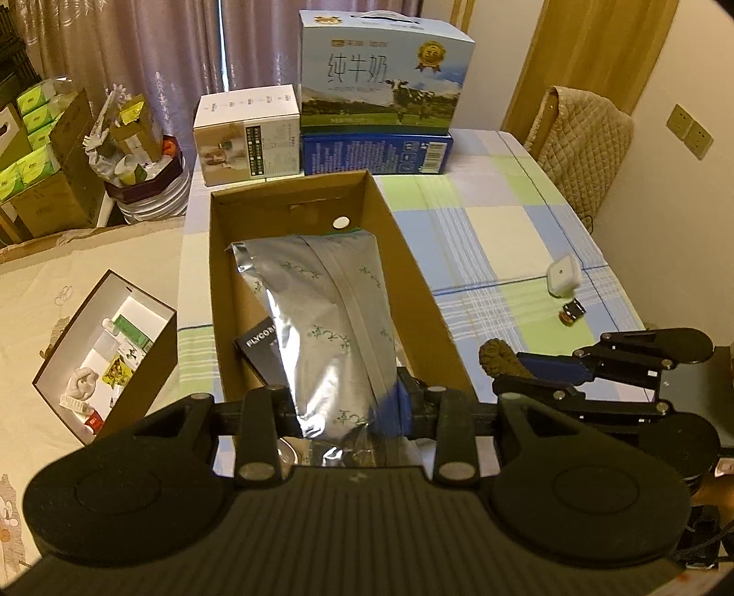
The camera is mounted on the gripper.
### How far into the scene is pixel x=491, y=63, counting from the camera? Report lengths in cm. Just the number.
76.5

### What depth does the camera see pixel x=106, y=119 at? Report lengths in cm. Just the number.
76.5

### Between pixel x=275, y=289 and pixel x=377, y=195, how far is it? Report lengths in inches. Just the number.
13.2

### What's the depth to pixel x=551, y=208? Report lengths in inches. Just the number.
25.3

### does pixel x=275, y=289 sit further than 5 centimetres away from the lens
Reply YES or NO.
YES.

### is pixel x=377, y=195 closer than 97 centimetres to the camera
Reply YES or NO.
YES.

